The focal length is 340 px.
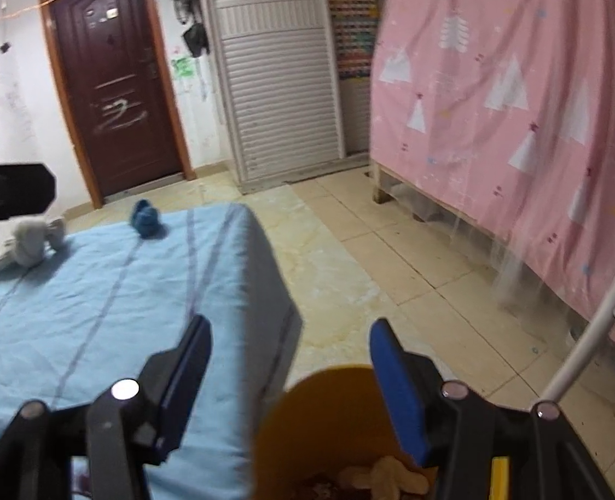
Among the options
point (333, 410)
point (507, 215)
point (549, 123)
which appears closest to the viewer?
point (333, 410)

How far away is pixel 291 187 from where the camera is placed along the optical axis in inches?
86.96

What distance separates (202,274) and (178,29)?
8.141ft

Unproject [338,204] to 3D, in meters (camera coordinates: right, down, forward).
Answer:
(0.180, -0.261, 1.942)

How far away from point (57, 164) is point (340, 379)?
2.78 meters

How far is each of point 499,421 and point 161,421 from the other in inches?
3.28

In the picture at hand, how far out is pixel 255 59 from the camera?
1760 millimetres

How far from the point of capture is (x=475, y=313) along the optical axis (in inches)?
44.99

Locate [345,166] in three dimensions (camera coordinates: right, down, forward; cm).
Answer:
(27.4, -59.2, 234.2)

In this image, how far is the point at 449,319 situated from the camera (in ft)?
3.75

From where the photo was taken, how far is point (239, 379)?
7.33 inches

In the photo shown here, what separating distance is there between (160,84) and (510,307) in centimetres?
264.9

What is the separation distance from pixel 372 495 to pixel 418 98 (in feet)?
4.72

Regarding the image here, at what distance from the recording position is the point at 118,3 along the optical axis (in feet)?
5.67

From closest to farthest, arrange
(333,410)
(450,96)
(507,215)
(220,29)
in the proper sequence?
(333,410) < (507,215) < (450,96) < (220,29)

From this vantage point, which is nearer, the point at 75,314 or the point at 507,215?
the point at 75,314

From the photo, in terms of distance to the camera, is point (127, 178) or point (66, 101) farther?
point (127, 178)

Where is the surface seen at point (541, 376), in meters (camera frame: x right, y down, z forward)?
(0.781, 0.418, 0.863)

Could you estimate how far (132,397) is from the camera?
0.07 meters

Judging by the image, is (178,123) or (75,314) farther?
(178,123)

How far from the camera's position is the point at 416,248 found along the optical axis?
59.68 inches

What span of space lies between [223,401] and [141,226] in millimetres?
227

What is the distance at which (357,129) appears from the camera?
2.29m
